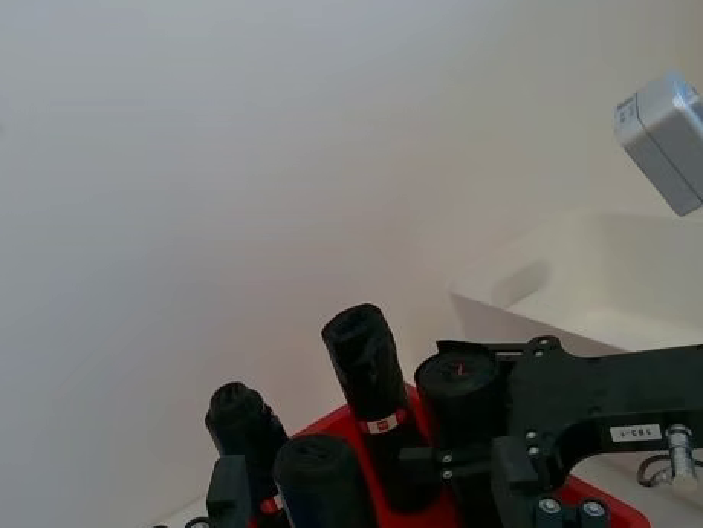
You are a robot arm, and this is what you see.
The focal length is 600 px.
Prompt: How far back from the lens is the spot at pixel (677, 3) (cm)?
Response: Its depth is about 74.0cm.

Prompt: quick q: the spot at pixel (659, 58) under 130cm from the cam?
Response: yes

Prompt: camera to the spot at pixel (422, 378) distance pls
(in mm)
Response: It's about 322mm away.

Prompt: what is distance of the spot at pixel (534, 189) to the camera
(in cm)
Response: About 67.2cm from the camera.

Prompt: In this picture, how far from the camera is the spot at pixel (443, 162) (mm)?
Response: Looks like 605mm.

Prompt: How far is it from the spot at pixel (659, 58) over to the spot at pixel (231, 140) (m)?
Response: roughly 0.557m

